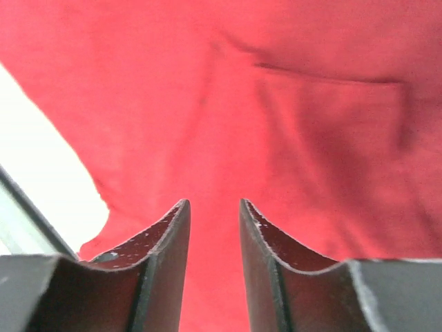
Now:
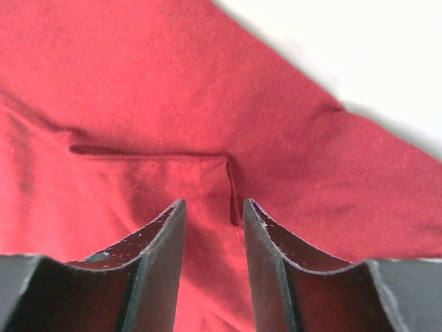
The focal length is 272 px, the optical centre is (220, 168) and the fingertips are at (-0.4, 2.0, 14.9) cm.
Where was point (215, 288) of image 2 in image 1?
[357, 212]
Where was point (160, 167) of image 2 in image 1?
[330, 89]
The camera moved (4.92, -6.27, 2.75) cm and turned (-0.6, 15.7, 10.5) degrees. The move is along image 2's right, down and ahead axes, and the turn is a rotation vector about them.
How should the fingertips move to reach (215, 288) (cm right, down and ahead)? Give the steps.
Same point in image 1: (357, 212)
Lens distortion: small
With the camera's turn undone = (357, 212) rotated by (0.6, -15.7, -10.5) degrees = (278, 188)
Shift in y = 188 - 288 = -100 px
Pixels from centre = 188 - 168 = 20 px
Depth = (focal length * move down - pixels from centre * move ahead) / shift = (272 * (-6.27) - 20 * 2.75) / (-100) = (-1705.44 - 55) / (-100) = -1760.44 / (-100) = 17.6 cm
Right of the camera = (x - centre x) * depth / focal length = (215 - 220) * 17.6 / 272 = -0.3 cm
Down from the camera = (y - centre y) * depth / focal length = (288 - 168) * 17.6 / 272 = 7.8 cm
Offset = (right, down, depth) - fingertips = (-0.3, 7.8, 17.6) - (-0.4, 2.0, 14.9) = (0.1, 5.8, 2.7) cm
Between the fingers? no
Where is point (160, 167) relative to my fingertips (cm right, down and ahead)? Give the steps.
Same point in image 1: (330, 89)
Lens distortion: small
With the camera's turn undone = (330, 89) rotated by (0.6, -15.7, -10.5) degrees = (236, 80)
Shift in y = 80 - 167 = -87 px
Pixels from centre = 80 - 168 = -88 px
Depth = (focal length * move down - pixels from centre * move ahead) / shift = (272 * (-6.27) - (-88) * 2.75) / (-87) = (-1705.44 - (-242)) / (-87) = -1463.44 / (-87) = 16.8 cm
Right of the camera = (x - centre x) * depth / focal length = (160 - 220) * 16.8 / 272 = -3.7 cm
Down from the camera = (y - centre y) * depth / focal length = (167 - 168) * 16.8 / 272 = -0.1 cm
Offset = (right, down, depth) - fingertips = (-3.7, -0.1, 16.8) - (-0.4, 2.0, 14.9) = (-3.3, -2.1, 1.9) cm
Between the fingers? no
